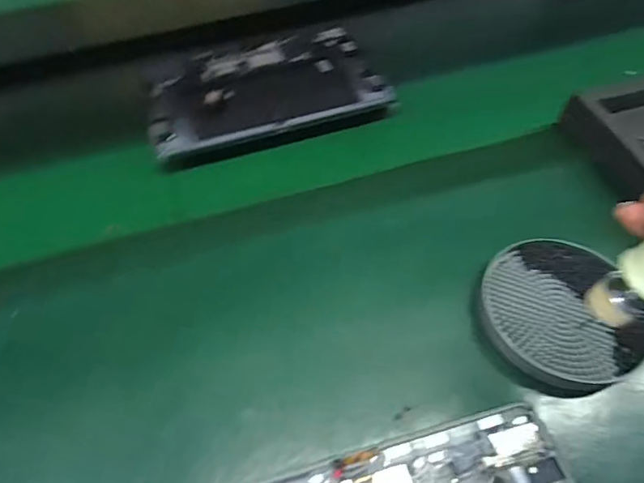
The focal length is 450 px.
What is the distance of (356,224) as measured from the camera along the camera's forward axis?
15.68 inches

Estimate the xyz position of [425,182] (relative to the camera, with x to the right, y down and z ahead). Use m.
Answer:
(0.093, -0.054, 0.422)

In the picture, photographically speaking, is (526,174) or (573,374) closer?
(573,374)

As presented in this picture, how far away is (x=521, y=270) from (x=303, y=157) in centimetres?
22.5

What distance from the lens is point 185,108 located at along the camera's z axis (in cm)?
46.9

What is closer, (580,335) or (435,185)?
(580,335)

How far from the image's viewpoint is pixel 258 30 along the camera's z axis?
21.89 inches

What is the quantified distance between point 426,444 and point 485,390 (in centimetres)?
8.3

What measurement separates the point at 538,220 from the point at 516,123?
0.13m

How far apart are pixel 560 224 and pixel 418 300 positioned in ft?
0.42

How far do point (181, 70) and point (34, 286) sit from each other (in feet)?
0.95

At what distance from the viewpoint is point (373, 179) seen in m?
0.42

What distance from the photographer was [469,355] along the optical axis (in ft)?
1.17

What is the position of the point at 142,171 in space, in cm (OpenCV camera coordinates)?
(-18.6, -7.3, 45.3)

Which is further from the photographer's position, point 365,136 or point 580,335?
point 365,136

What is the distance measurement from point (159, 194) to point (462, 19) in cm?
49.9

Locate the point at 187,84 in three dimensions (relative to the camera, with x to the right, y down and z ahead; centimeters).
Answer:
(-15.0, -17.4, 49.1)

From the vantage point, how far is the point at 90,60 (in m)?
0.52

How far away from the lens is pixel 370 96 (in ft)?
1.59

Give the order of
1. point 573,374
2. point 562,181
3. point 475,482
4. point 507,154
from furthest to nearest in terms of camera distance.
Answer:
point 507,154, point 562,181, point 573,374, point 475,482

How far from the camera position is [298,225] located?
0.39m

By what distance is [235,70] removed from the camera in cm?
50.7

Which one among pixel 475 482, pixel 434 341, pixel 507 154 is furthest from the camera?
pixel 507 154
